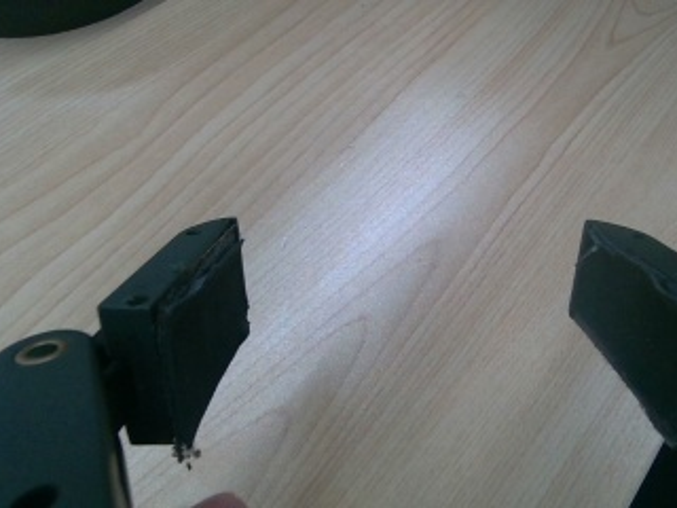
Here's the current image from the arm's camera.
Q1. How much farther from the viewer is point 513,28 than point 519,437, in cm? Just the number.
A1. 7.1

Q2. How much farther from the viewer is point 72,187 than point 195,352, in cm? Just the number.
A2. 10.4

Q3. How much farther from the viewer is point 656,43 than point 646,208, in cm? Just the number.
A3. 3.5

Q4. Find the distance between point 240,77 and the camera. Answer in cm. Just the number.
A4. 20.8

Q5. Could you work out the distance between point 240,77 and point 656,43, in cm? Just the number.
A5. 19.9

